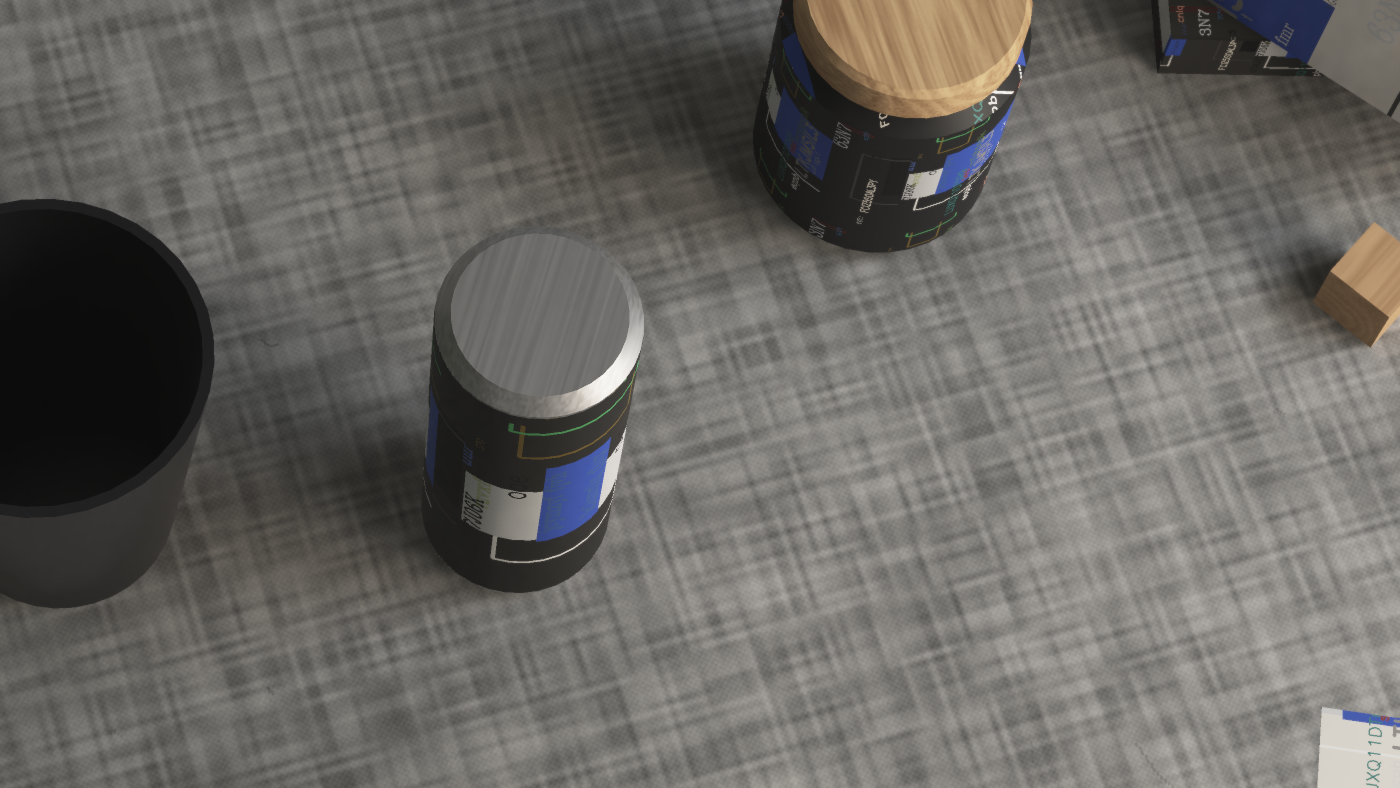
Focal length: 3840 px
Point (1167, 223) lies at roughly 114 cm from the camera.
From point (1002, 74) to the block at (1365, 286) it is 14 cm.
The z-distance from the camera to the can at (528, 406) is 96 cm.
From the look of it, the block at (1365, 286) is 111 cm from the camera.
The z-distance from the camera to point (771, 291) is 112 cm.
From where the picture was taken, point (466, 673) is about 107 cm away.
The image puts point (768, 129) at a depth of 110 cm.
